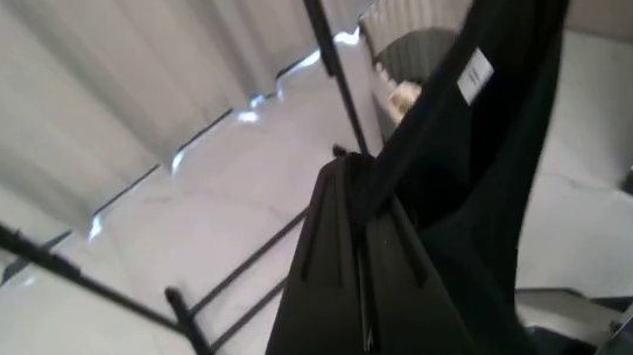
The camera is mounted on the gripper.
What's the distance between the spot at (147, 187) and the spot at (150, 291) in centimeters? 49 centimeters.
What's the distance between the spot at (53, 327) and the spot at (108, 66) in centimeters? 91 centimeters.
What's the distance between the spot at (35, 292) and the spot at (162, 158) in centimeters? 67 centimeters.
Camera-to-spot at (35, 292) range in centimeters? 138 centimeters.
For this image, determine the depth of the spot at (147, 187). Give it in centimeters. 156 centimeters.
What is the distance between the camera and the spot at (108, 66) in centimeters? 131 centimeters.
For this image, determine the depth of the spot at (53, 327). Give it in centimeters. 126 centimeters.
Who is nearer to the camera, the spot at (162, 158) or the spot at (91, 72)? The spot at (91, 72).
